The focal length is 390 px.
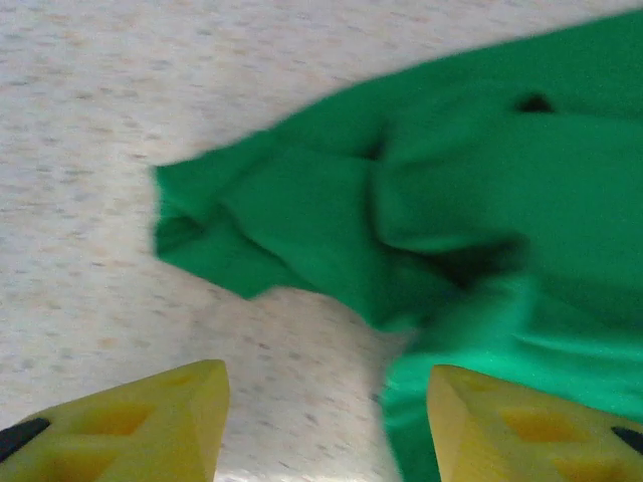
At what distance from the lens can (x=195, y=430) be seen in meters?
0.074

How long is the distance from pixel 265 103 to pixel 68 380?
0.133 meters

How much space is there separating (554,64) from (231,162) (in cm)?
16.1

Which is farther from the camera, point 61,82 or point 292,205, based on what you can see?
point 61,82

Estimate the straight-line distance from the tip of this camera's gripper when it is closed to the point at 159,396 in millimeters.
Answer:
38

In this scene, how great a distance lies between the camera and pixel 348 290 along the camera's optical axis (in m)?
0.135

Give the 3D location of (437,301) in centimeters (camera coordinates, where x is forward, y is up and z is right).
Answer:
(14.3, -2.2, 4.2)

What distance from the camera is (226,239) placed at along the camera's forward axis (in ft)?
0.444

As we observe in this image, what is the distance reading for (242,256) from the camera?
5.41 inches

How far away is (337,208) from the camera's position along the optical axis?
0.134 m

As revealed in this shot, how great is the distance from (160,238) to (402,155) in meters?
0.093

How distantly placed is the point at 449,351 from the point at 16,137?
0.176 m

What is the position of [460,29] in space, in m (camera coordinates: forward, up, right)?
(0.181, 0.099, 0.065)

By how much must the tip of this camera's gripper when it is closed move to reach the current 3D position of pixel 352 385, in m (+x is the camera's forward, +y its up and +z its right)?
(0.070, -0.026, 0.012)

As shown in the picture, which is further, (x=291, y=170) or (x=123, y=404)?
(x=291, y=170)

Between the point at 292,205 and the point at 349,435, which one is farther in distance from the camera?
the point at 349,435

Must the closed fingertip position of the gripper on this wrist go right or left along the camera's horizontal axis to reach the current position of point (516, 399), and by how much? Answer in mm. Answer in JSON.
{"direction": "right", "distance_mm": 35}

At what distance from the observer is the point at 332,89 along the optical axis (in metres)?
0.170

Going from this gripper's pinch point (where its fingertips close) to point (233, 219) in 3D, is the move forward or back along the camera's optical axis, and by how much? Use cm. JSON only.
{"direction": "forward", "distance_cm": 3.9}

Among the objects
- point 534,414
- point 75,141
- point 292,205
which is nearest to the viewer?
point 534,414

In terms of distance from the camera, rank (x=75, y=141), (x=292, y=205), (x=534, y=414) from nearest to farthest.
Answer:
(x=534, y=414) → (x=292, y=205) → (x=75, y=141)

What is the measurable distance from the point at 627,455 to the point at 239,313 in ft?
0.418

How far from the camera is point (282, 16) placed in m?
0.168

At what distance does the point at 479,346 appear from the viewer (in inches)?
4.77

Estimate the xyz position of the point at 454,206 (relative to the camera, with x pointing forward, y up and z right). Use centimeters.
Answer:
(14.0, 1.2, 4.8)

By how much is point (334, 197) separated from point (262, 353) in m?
0.071

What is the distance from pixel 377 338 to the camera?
16.6 centimetres
